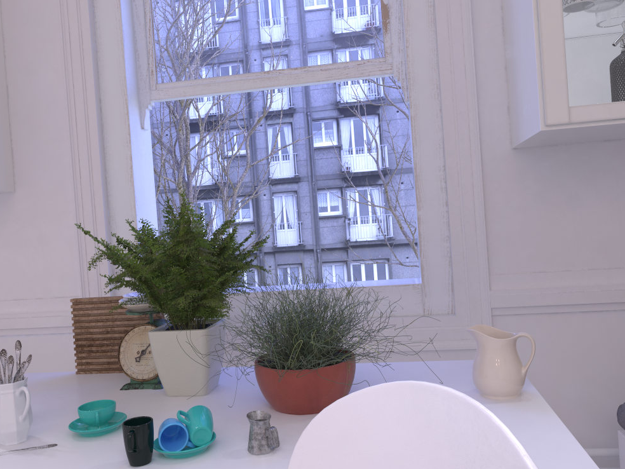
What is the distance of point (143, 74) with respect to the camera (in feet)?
7.10

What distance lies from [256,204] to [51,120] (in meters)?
3.35

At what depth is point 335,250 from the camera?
5.31m

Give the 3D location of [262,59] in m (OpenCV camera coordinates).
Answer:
(-0.19, -0.66, 2.11)

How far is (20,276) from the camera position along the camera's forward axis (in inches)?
83.6

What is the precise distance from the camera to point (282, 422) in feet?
3.94

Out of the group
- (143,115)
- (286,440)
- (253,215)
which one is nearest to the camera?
(286,440)

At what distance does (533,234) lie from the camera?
72.4 inches

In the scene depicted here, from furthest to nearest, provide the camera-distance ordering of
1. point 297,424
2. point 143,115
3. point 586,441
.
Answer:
point 143,115
point 586,441
point 297,424

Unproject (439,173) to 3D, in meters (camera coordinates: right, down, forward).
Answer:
(0.43, -0.21, 1.91)

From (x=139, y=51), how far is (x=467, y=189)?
4.39 ft

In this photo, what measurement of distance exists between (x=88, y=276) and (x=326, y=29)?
1.26m

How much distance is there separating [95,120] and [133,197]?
0.31 meters

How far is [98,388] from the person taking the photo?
1574 mm

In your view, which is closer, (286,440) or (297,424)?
(286,440)

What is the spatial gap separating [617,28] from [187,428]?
1382 mm

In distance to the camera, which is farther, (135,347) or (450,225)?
(450,225)

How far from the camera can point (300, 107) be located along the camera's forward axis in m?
5.31

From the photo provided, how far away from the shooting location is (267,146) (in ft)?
17.6

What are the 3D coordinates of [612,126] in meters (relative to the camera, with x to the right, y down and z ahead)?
(0.79, -0.28, 1.48)

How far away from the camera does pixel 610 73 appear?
4.66ft

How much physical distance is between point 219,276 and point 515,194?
1.00 meters

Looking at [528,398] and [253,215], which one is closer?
[528,398]
